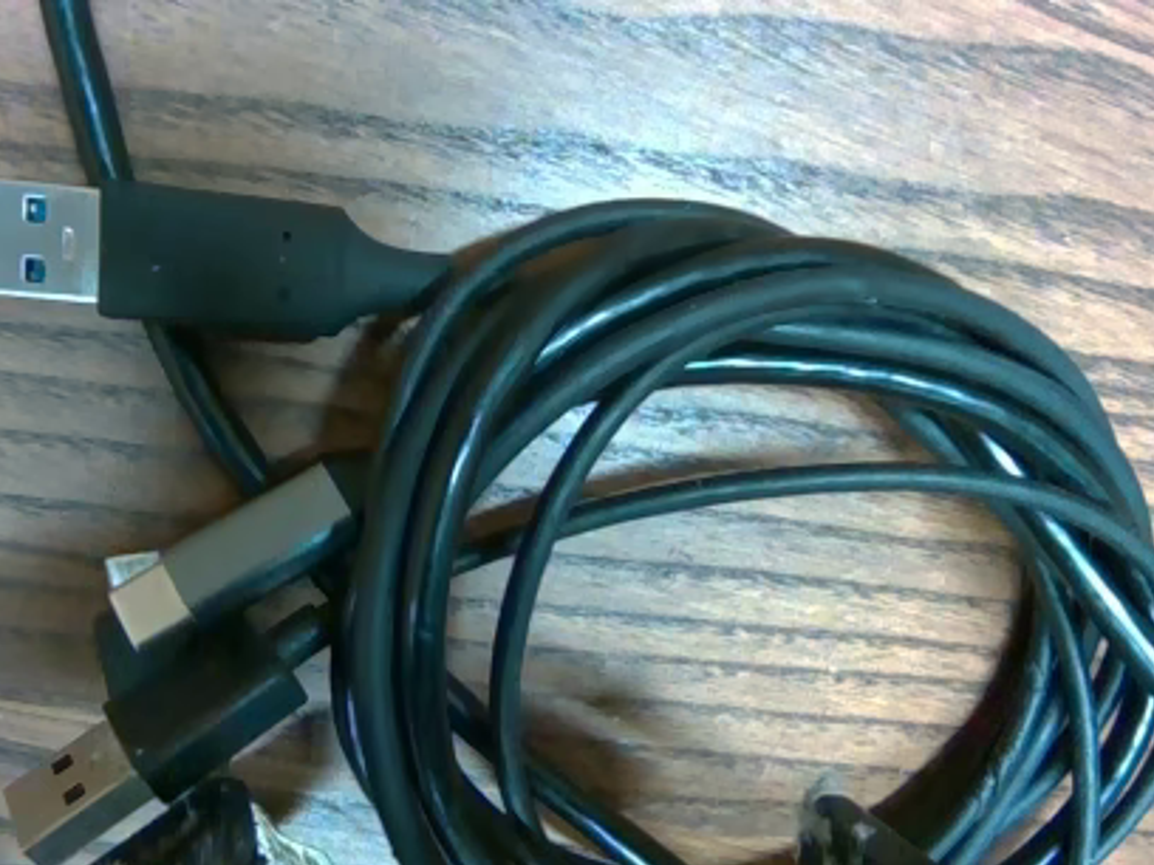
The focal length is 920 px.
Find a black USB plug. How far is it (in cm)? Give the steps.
Location: (258, 267)
Edges: (198, 323), (214, 194)
Size in the image = √((214 − 198)² + (323 − 194)²) = 130 px
True size ≈ 1.4 cm
Depth = focal length × true size / size in the image = 920 × 1.4 / 130 = 9.9 cm
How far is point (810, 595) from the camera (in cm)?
13.1
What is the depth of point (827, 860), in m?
0.09
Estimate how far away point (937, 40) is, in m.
0.12
